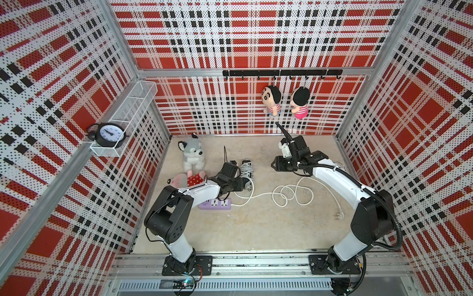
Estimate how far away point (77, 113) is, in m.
0.599
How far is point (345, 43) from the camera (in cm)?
83.1
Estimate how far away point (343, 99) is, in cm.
106.7
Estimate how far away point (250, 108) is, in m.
1.133
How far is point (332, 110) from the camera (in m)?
1.133
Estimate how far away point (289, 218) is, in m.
0.883
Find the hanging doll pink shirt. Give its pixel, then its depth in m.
(299, 105), 0.983 m
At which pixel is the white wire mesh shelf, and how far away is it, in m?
(137, 98), 0.802 m
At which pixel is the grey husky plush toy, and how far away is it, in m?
(193, 160), 0.997 m
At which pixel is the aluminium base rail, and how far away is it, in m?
(234, 273), 0.741 m
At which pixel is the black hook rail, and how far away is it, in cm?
(307, 72), 89.9 cm
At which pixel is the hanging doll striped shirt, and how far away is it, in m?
(271, 95), 0.928 m
